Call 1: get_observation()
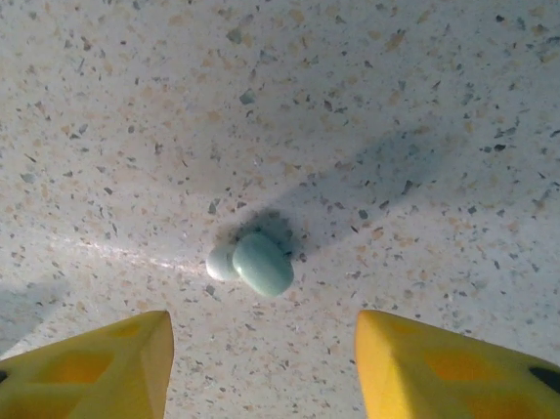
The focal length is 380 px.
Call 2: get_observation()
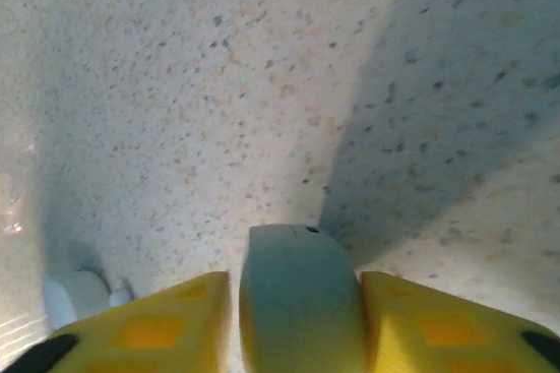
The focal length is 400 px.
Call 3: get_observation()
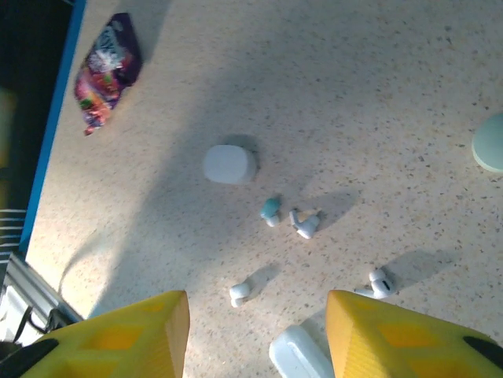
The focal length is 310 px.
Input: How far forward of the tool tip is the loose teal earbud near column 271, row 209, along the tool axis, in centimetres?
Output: 19.5 cm
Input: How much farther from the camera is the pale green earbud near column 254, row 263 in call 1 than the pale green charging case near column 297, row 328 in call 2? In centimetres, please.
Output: 4.1 cm
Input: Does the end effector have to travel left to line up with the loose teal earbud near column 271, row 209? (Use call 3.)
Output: No
